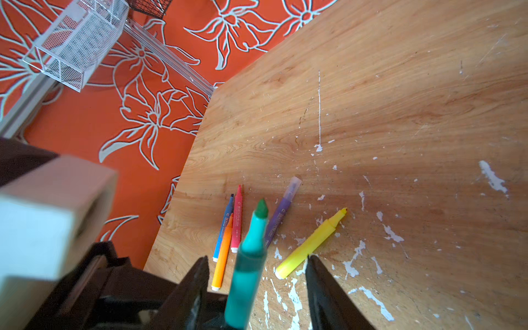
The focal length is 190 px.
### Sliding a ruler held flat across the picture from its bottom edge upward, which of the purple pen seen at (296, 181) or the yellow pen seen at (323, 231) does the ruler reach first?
the yellow pen

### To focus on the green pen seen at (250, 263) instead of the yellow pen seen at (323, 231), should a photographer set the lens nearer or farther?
nearer

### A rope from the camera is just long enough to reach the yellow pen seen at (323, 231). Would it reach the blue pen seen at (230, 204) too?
no

